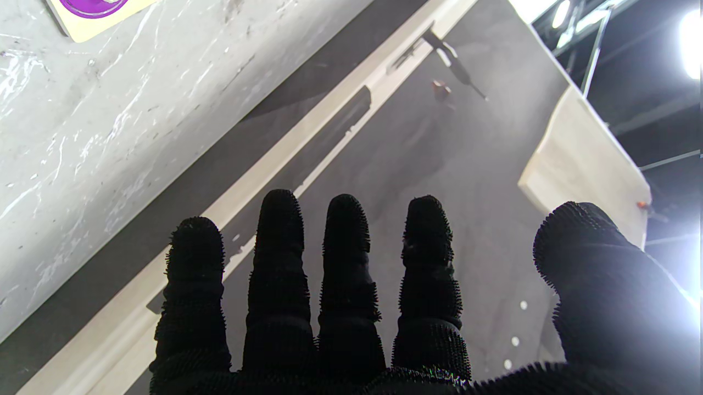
What's the camera depth reading for the point at (151, 69), in inches?
10.0
Along the viewing direction, how far away is the point at (91, 270), in inches?
16.2
Compare the depth of the point at (55, 213) and the point at (418, 121). Which is farther?
point at (418, 121)
What's the camera depth reading for the point at (66, 312), in inches?
15.3
Camera-to-point at (176, 45) range, in inches?
10.2
What's the camera depth reading for the point at (493, 304), in inches?
27.4
